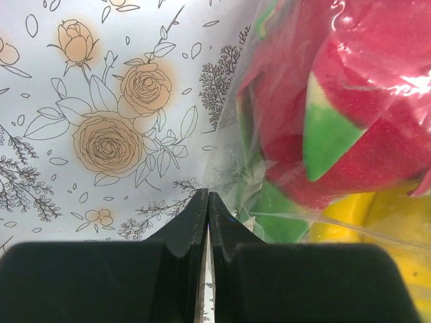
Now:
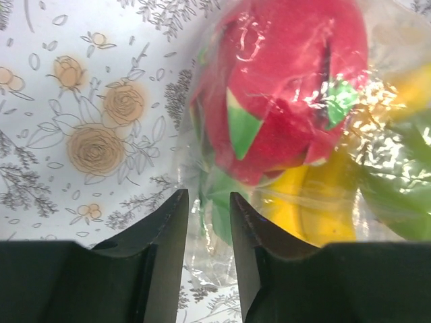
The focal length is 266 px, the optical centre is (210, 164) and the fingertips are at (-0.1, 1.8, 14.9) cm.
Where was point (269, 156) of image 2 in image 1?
[355, 178]
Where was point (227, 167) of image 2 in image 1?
[285, 185]
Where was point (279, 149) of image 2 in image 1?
[374, 170]
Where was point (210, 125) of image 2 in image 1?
[267, 125]
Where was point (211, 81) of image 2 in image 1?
[278, 62]
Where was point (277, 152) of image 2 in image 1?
[370, 174]
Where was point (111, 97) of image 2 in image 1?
[131, 78]
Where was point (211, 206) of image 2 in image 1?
[252, 225]
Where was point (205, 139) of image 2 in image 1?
[257, 144]
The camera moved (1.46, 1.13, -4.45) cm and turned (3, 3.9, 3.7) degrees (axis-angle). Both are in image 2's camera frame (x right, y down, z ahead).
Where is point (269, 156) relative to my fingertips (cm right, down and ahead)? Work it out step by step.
Same point in image 1: (355, 178)
Lens distortion: small
With the camera's turn undone = (355, 178) rotated by (-3, -3.9, -3.7) degrees = (334, 183)
Shift in x = 334 - 269 = 65 px
Pixels from centre = 334 - 210 = 124 px
Depth = (focal length * move right - pixels from centre * move ahead) / shift = (266 * 1.46 - 124 * (-4.45)) / 65 = (388.36 - (-551.8)) / 65 = 940.16 / 65 = 14.5 cm
Right of the camera = (x - centre x) * depth / focal length = (269 - 210) * 14.5 / 266 = 3.2 cm
Down from the camera = (y - centre y) * depth / focal length = (156 - 164) * 14.5 / 266 = -0.4 cm
Offset = (right, down, depth) - fingertips = (3.2, -0.4, 14.5) - (-0.1, 1.8, 14.9) = (3.3, -2.2, -0.4) cm
If I closed now, would that point be between the fingertips? maybe
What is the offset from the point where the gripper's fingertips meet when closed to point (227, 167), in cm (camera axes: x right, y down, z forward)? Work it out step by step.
Same point in image 1: (285, 185)
Lens distortion: small
With the camera's turn undone = (285, 185) rotated by (-3, -3.9, -3.7) degrees = (268, 194)
Shift in x = 268 - 227 = 41 px
Pixels from centre = 268 - 210 = 58 px
Depth = (focal length * move right - pixels from centre * move ahead) / shift = (266 * 1.46 - 58 * (-4.45)) / 41 = (388.36 - (-258.1)) / 41 = 646.46 / 41 = 15.8 cm
Right of the camera = (x - centre x) * depth / focal length = (227 - 210) * 15.8 / 266 = 1.0 cm
Down from the camera = (y - centre y) * depth / focal length = (167 - 164) * 15.8 / 266 = 0.2 cm
Offset = (right, down, depth) - fingertips = (1.0, 0.2, 15.8) - (-0.1, 1.8, 14.9) = (1.1, -1.6, 0.9) cm
If I closed now, would that point be between the fingertips? no
